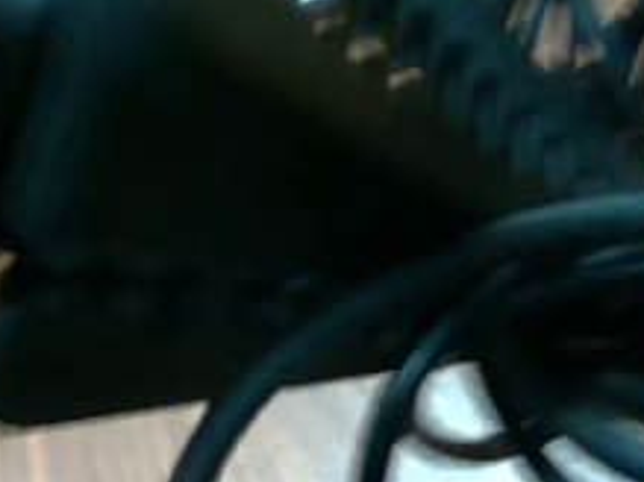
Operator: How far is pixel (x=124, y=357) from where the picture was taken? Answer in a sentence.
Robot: It's 3.4 inches away.
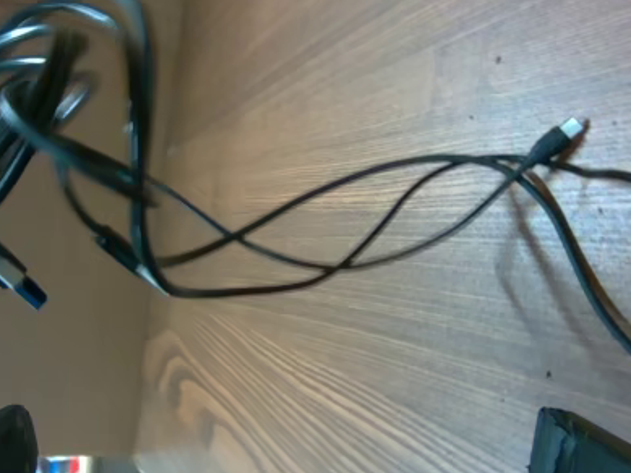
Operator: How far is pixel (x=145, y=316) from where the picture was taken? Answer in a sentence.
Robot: It's 32.8 inches away.
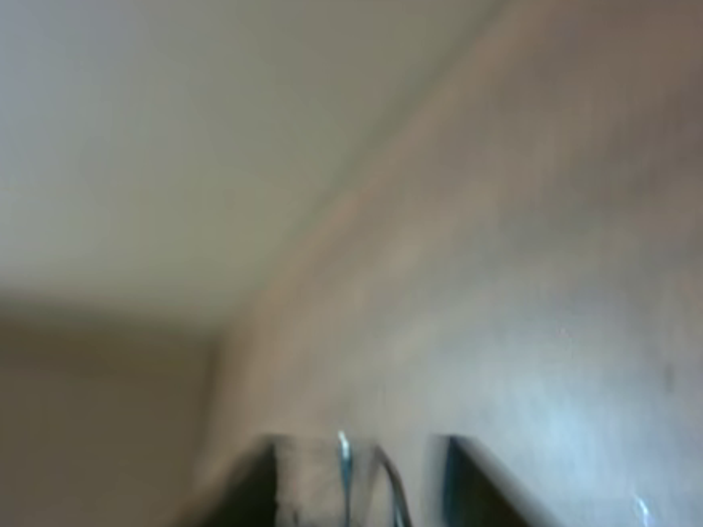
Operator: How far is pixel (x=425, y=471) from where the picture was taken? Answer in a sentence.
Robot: It's 14.9 inches away.
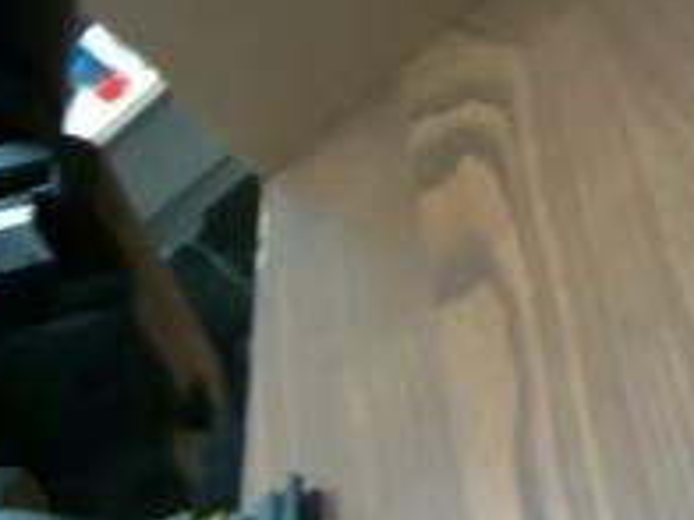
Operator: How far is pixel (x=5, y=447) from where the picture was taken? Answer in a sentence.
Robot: It's 7.8 inches away.
